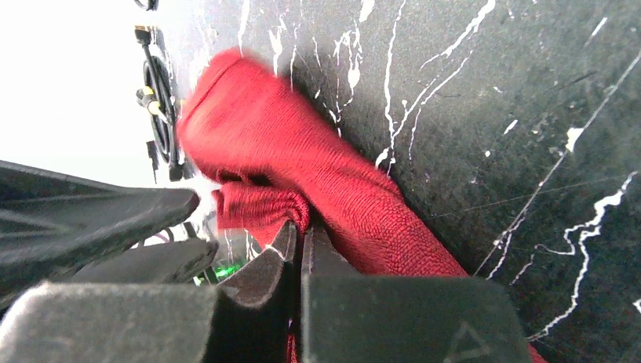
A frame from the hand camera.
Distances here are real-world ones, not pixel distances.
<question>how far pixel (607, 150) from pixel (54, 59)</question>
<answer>56.5 cm</answer>
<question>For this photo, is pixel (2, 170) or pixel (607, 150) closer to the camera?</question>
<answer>pixel (607, 150)</answer>
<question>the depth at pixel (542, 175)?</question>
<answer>7.3 cm</answer>
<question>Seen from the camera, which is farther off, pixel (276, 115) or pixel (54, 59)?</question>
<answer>pixel (54, 59)</answer>
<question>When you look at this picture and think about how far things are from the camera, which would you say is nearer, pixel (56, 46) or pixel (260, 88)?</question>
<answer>pixel (260, 88)</answer>
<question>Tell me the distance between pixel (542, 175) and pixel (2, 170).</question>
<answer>16.7 cm</answer>
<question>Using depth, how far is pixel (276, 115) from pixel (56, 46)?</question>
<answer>46.2 cm</answer>
